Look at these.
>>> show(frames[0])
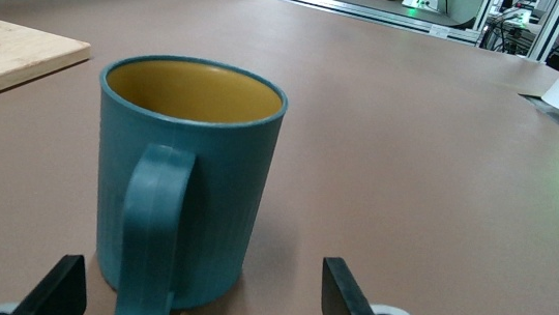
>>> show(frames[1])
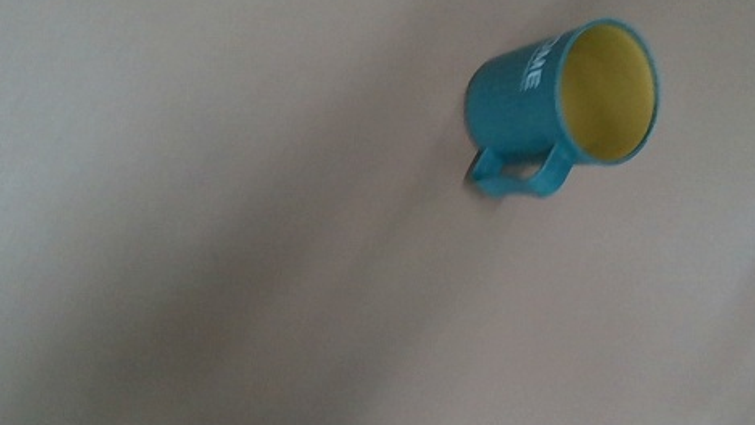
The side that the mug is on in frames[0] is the left.
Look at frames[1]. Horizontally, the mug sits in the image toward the right.
